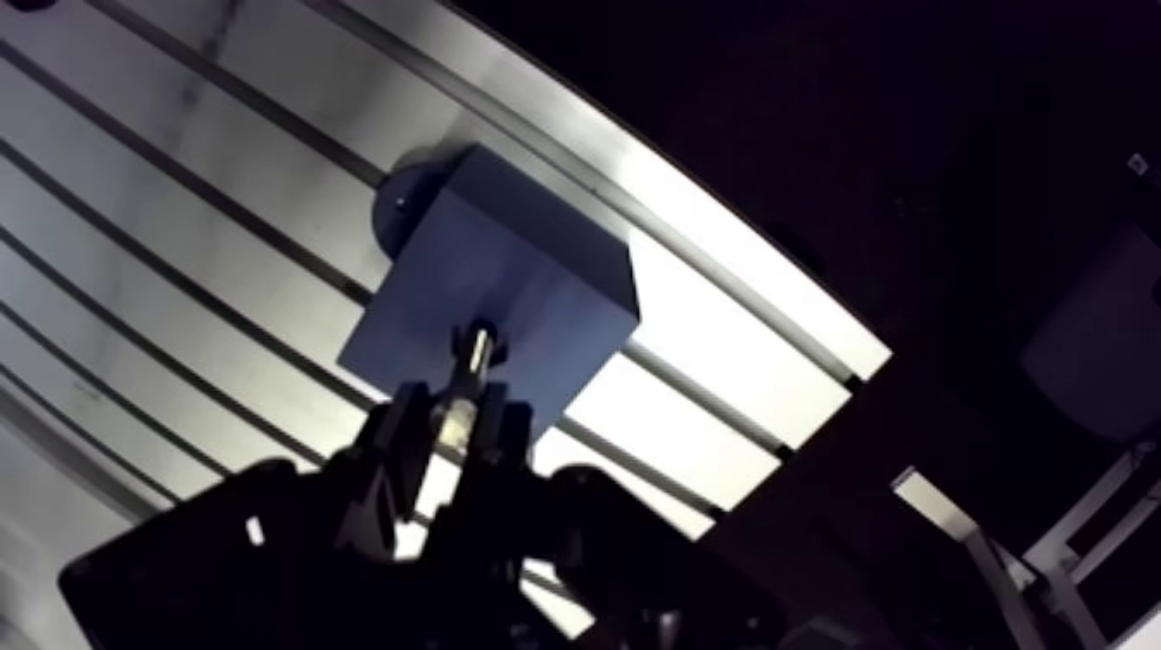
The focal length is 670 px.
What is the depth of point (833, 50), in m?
1.04
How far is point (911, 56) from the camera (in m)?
1.03
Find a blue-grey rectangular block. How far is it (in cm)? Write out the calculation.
Pixel: (510, 260)
Endpoints: (403, 250), (595, 373)
Size in the image = √((595 − 403)² + (373 − 250)²) = 228 px
True size ≈ 7.3 cm
Depth = focal length × true size ÷ size in the image = 670 × 7.3 ÷ 228 = 21.5 cm
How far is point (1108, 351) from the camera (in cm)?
73.0
